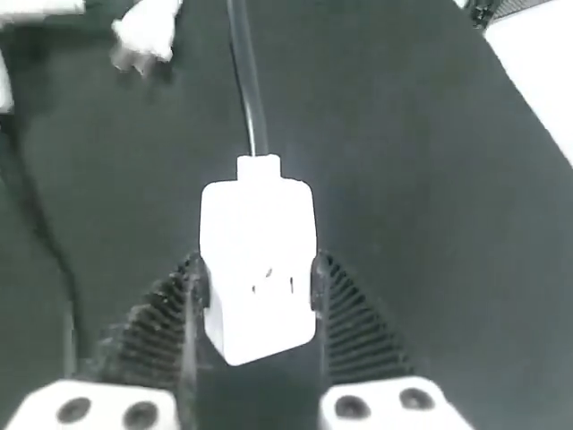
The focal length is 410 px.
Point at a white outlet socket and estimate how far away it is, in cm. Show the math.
Location: (258, 228)
Edge pixels: (253, 157), (265, 356)
Size in pixels = sqrt((265 - 253)^2 + (356 - 157)^2) = 199 px
Actual size ≈ 6.3 cm
Distance from the camera = focal length * actual size / size in pixels = 410 * 6.3 / 199 = 13.0 cm
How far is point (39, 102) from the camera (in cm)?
18.7
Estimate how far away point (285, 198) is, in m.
0.12
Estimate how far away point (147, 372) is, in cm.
8.2
